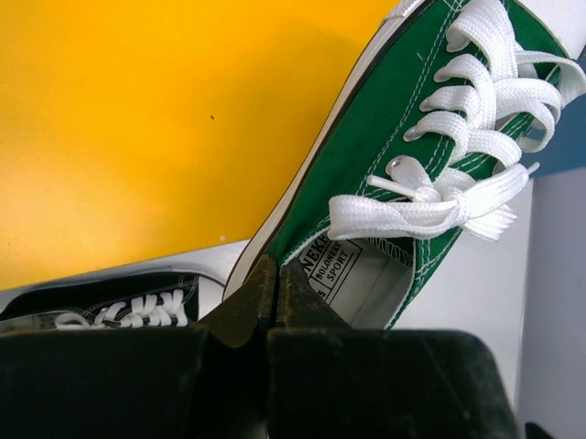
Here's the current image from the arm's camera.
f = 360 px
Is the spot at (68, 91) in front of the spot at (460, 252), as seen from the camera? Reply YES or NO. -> YES
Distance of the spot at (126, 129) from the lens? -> about 20.8cm
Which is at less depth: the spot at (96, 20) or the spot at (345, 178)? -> the spot at (345, 178)
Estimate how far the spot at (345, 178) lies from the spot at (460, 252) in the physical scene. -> about 62.0cm
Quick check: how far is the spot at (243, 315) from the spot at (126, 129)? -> about 16.9cm
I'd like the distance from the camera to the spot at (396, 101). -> about 13.6cm
